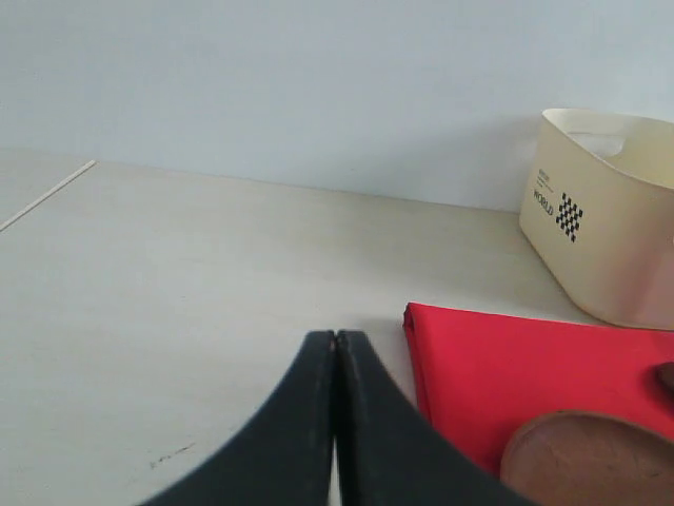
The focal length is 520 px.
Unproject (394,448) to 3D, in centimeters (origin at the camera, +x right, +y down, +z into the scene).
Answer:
(0.8, 3.0, 7.2)

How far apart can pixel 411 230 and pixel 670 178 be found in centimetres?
29.8

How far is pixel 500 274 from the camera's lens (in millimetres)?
517

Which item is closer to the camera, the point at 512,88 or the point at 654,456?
the point at 654,456

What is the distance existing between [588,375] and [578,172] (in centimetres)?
19.5

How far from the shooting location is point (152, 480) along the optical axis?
282mm

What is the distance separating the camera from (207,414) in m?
0.33

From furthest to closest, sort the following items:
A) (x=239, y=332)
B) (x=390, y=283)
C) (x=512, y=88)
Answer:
(x=512, y=88) > (x=390, y=283) > (x=239, y=332)

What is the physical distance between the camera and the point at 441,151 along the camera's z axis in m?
0.63

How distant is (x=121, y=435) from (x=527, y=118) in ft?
1.70

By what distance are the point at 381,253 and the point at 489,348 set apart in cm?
17.0

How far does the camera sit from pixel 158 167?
0.66 meters

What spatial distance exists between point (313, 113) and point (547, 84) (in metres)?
0.26

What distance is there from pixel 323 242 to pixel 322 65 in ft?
0.67

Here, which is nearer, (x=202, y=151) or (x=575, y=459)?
(x=575, y=459)

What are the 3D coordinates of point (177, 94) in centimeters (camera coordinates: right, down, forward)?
(-18.5, -15.8, 61.1)

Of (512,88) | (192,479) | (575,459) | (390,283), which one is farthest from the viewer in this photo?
(512,88)

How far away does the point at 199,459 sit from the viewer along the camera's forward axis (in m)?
0.30

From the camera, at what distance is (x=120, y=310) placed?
405mm

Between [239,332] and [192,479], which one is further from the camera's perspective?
[239,332]

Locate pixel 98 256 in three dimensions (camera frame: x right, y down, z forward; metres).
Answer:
(-0.212, 0.024, 0.469)

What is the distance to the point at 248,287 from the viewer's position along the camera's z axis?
450 mm

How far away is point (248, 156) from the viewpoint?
64.4cm
